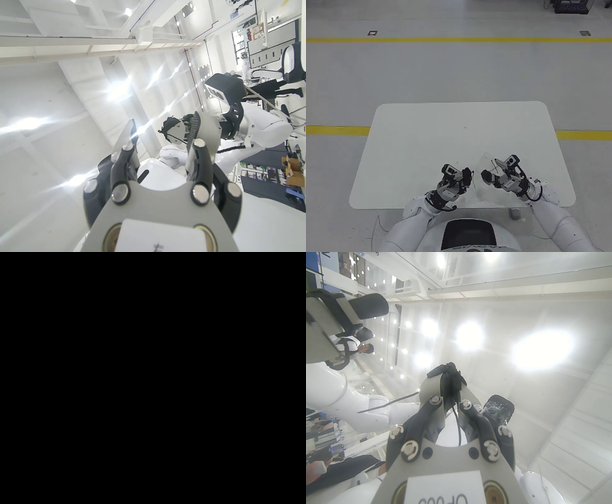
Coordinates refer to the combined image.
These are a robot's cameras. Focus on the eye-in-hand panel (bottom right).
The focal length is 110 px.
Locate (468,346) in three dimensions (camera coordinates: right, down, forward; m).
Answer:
(0.664, -1.280, 4.478)

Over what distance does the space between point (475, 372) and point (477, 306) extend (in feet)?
8.528

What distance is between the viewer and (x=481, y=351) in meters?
4.332

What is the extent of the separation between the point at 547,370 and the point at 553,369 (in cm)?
16.3

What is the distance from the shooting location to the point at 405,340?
571.6 cm

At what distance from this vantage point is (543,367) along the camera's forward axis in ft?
12.486

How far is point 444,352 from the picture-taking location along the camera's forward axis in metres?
4.979

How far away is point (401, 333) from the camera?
18.894 feet

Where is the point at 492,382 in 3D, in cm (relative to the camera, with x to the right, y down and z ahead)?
(166.2, 21.9, 445.3)

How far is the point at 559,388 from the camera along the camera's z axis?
146.47 inches

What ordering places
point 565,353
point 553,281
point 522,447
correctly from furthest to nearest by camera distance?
point 522,447 > point 565,353 > point 553,281

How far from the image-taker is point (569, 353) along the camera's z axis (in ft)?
11.217

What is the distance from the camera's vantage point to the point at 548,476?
3901mm

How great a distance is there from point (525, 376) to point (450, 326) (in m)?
3.633

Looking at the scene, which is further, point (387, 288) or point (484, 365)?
point (387, 288)

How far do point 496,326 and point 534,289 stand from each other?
1.368 metres

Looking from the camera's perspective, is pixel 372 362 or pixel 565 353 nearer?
pixel 565 353

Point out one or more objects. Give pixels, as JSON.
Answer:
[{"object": "zip tie", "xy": [457, 423]}]
